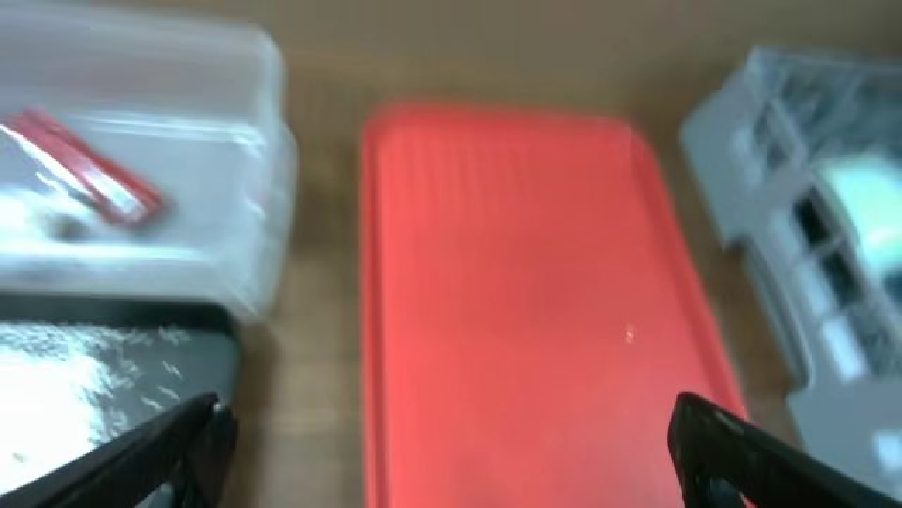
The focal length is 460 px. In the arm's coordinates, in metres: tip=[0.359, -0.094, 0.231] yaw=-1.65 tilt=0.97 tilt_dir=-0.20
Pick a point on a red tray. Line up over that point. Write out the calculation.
Red tray: pixel (540, 332)
Spot straight below the gripper: (383, 477)
Error right in the picture ~ 0.119 m
Error up in the picture ~ 0.110 m
Picture right, in the arm's axes = (cos(yaw), sin(yaw)) = (cos(-1.65), sin(-1.65)) = (-0.079, -0.997)
Picture up, in the arm's axes = (-sin(yaw), cos(yaw)) = (0.997, -0.079)
Move = error right * picture right + error up * picture up = 0.119 * (-0.079, -0.997) + 0.110 * (0.997, -0.079) = (0.100, -0.127) m
New position = tip + move = (0.359, -0.094) + (0.100, -0.127) = (0.459, -0.221) m
Distance to move = sqrt(0.100**2 + (-0.127)**2) = 0.162 m
Lined up to begin with (within 0.02 m)? 0.162 >= 0.02, so no
